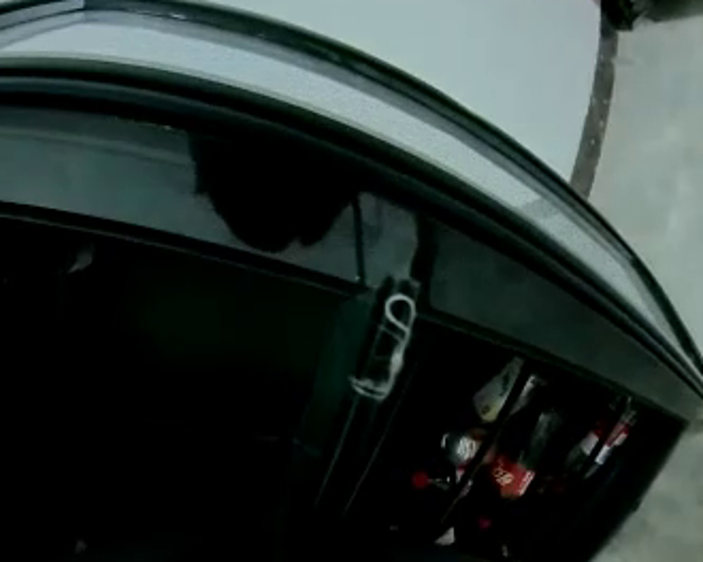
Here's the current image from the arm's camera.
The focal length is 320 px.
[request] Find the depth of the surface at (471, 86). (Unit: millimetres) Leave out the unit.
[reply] 424
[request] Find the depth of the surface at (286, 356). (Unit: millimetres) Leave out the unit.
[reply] 467
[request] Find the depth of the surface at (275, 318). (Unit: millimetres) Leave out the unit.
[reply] 453
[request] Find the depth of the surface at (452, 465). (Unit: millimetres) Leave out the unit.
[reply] 448
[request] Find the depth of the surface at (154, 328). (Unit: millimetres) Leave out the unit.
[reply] 388
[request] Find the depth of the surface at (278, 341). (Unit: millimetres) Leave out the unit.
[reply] 458
